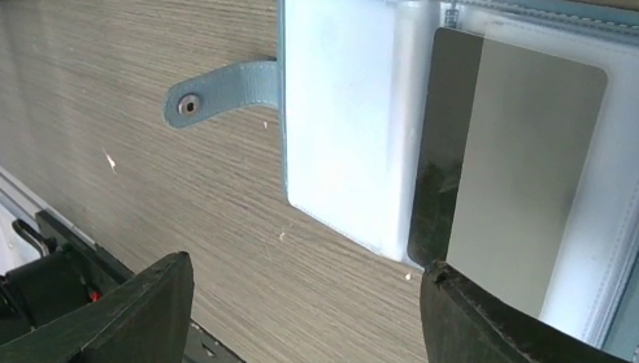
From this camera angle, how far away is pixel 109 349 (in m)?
0.090

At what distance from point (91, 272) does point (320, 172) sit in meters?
0.359

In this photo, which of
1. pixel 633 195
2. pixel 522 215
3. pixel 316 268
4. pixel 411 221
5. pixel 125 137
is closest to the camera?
pixel 633 195

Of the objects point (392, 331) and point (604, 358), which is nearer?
point (604, 358)

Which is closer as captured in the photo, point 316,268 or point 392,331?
point 392,331

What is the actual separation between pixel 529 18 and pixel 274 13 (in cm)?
11.3

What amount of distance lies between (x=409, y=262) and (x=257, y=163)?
0.100 meters

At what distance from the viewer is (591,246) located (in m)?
0.152

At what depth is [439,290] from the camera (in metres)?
0.125

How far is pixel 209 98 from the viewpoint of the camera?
23.6cm

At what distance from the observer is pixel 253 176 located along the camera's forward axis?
282 millimetres

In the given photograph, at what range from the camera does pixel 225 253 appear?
1.089ft

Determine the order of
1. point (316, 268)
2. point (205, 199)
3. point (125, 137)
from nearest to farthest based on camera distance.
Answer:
point (316, 268) < point (205, 199) < point (125, 137)

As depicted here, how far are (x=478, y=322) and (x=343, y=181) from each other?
0.406 feet

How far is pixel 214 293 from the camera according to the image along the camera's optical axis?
360 millimetres

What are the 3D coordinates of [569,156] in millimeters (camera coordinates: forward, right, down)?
(149, 66, -6)

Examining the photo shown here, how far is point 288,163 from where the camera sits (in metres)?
0.241

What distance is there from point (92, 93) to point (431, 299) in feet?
1.082

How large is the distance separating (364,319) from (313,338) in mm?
48

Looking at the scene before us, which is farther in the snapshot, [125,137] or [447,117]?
[125,137]

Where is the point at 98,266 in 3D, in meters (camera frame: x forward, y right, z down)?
(0.494, -0.197, 0.075)

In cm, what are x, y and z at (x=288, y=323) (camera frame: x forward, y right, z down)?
(30.6, -1.7, 7.8)

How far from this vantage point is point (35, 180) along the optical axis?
0.576m
